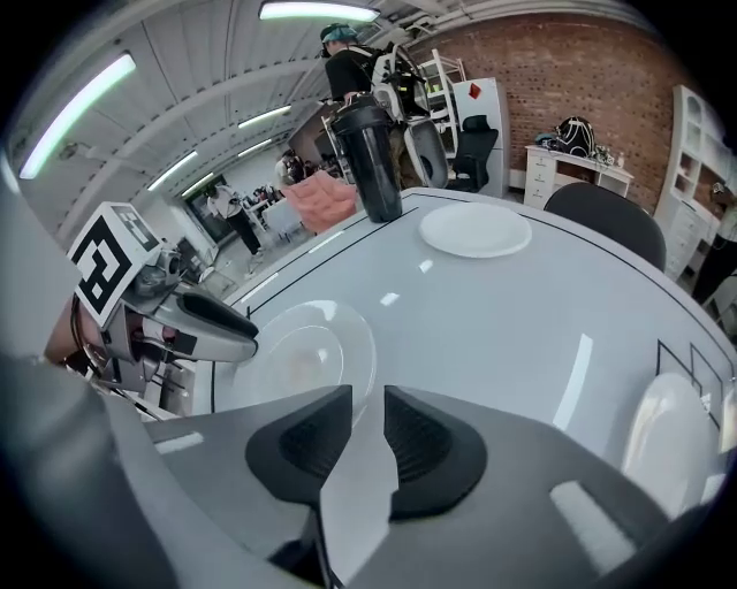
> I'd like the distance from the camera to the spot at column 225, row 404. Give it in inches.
5.7 in
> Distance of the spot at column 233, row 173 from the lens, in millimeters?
3603 mm
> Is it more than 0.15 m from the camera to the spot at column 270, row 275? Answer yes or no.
Yes
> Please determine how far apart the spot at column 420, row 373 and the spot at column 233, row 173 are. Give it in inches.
254.9 in
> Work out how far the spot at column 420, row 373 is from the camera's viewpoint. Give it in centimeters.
11.9 cm
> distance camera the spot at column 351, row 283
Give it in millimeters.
213 mm
